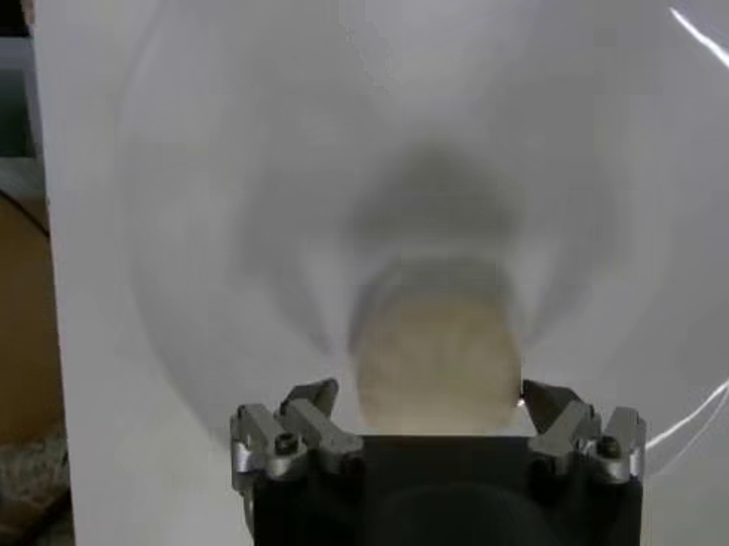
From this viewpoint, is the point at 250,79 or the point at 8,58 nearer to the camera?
the point at 250,79

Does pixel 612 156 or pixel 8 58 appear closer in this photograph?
pixel 612 156

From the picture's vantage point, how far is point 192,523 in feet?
0.877

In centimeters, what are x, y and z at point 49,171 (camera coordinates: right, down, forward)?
(-15.5, -5.0, 25.3)

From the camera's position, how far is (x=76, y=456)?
266mm

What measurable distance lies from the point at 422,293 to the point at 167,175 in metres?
0.133

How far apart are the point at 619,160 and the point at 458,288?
10.5cm

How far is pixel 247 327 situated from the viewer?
246mm

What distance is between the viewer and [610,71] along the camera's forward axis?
0.752 ft

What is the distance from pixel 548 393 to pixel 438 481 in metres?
0.080

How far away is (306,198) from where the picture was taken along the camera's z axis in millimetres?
245

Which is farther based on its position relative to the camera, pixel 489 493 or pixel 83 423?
pixel 83 423

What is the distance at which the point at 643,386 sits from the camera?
0.249 m

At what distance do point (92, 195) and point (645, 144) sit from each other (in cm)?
27.8

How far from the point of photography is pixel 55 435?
3.236 feet

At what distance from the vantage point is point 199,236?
240 millimetres

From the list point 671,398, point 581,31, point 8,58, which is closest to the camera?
point 581,31

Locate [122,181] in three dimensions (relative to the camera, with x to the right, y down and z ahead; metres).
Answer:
(-0.108, -0.041, 0.227)

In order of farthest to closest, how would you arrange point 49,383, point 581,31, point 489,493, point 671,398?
point 49,383, point 671,398, point 581,31, point 489,493

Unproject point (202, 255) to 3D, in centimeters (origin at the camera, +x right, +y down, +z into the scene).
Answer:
(-7.7, -0.8, 24.1)

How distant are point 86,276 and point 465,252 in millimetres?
192

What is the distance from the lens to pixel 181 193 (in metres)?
0.235

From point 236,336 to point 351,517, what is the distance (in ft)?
0.441
